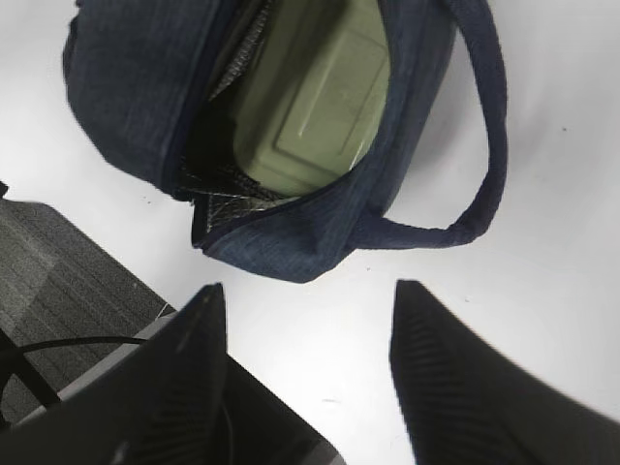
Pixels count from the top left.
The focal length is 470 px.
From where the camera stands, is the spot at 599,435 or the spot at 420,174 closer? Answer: The spot at 599,435
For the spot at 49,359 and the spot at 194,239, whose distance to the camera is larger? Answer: The spot at 49,359
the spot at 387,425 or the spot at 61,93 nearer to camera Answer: The spot at 387,425
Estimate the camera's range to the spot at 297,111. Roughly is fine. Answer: 285 mm
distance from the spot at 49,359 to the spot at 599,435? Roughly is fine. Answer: 1524 mm
